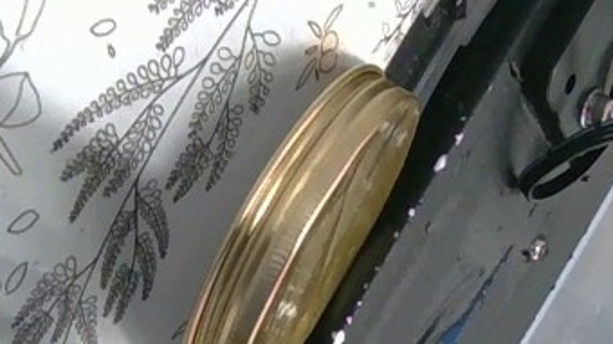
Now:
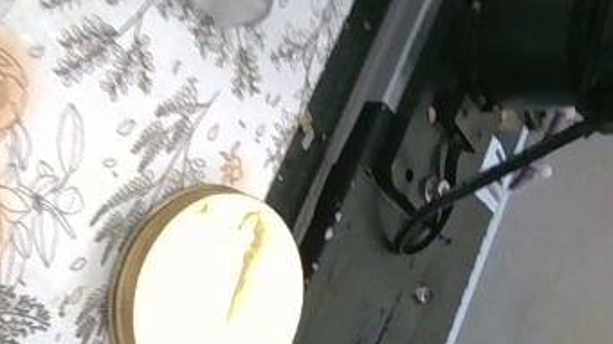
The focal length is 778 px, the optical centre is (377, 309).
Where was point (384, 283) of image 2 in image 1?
[494, 235]
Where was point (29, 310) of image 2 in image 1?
out of view
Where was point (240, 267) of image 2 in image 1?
hidden
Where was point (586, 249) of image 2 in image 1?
out of view
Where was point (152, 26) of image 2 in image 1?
out of view
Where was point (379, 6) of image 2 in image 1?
out of view
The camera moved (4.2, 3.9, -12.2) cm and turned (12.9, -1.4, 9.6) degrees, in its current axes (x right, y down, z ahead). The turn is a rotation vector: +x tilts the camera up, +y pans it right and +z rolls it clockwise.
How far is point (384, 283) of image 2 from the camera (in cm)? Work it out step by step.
Match in image 1: (494, 235)
Lens distortion: small
Without the rotation = (494, 235) rotated by (-12.9, 1.4, -9.6) degrees = (514, 390)
Parallax in x = 514 - 384 = 130 px
Pixels from centre = 514 - 377 = 137 px
Depth = (focal length * move right - pixels from centre * move ahead) / parallax = (778 * 4.2 - 137 * (-12.2)) / 130 = (3267.6 - (-1671.4)) / 130 = 4939 / 130 = 38.0 cm
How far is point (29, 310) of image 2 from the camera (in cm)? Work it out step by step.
Match in image 1: out of view, so can't triangulate
Estimated depth ≈ 24.1 cm
